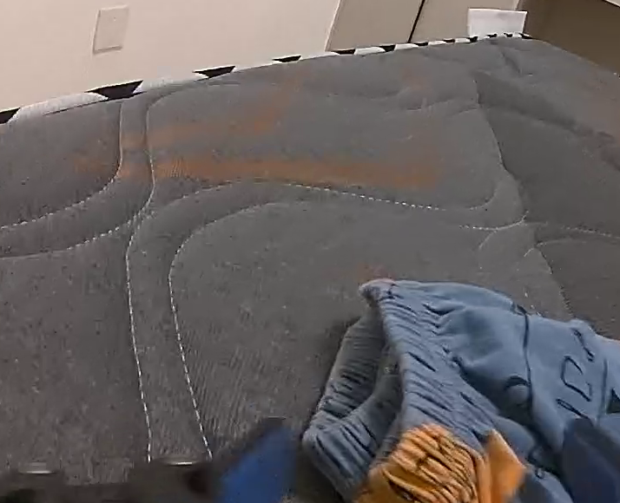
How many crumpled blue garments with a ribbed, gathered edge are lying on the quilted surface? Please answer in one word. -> One
depth from camera for point (606,237)
(Unit: inches) -> 16.3 inches
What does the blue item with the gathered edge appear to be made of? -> It appears to be made of soft fabric.
Report the depth value at point (102,18). (Unit: inches) -> 52.2 inches
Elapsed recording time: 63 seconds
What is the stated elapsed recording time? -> 63 seconds
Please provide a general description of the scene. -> A large grey quilted surface with pale stitching and orange-brown marks fills most of the view. A crumpled blue cloth item with a gathered edge and an orange-yellow section lies on it towards the lower right. A pale wall is visible behind, and dark and blue parts appear along the bottom edge.
